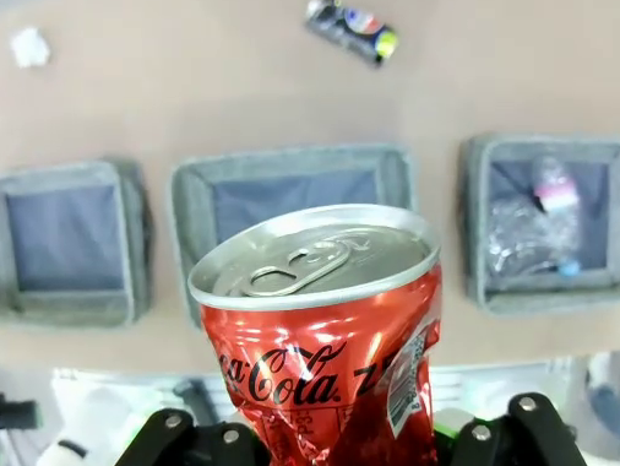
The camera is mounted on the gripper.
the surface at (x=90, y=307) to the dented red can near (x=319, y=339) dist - 62.2 cm
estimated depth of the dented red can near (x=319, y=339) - 9.6 cm
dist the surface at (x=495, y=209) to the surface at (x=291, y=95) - 31.0 cm
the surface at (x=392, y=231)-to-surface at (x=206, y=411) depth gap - 64.7 cm
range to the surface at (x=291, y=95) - 56.7 cm
